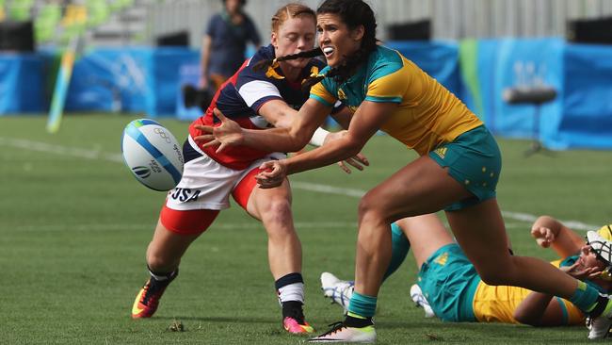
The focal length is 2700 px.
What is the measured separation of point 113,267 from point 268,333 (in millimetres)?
5772

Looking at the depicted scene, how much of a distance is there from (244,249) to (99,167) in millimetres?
16709

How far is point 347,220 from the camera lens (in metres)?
25.9

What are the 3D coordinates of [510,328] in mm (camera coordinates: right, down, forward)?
(1107, 842, 14609)

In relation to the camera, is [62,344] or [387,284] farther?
[387,284]

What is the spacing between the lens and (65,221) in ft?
84.1

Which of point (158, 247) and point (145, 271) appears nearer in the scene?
point (158, 247)

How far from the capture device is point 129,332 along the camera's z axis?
47.0 feet

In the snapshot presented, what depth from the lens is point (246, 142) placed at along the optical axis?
13.4 meters

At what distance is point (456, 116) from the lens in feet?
43.3

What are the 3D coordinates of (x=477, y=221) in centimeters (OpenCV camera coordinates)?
(84, 24, 1323)

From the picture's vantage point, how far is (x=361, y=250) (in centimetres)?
1303

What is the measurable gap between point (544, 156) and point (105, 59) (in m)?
37.0

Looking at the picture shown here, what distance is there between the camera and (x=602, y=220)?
25.2m

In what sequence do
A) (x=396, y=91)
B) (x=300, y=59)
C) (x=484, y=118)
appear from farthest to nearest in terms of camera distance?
(x=484, y=118) > (x=300, y=59) > (x=396, y=91)

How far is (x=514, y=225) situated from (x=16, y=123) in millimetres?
40446

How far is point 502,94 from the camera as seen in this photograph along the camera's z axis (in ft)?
161

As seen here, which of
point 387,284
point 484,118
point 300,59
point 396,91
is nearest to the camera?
point 396,91

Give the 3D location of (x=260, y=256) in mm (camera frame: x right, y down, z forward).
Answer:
(-355, 654, 20984)

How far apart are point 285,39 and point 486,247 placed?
2318mm

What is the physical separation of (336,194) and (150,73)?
135 feet

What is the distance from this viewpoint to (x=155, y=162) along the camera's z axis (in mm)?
14953

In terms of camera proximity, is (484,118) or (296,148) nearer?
(296,148)
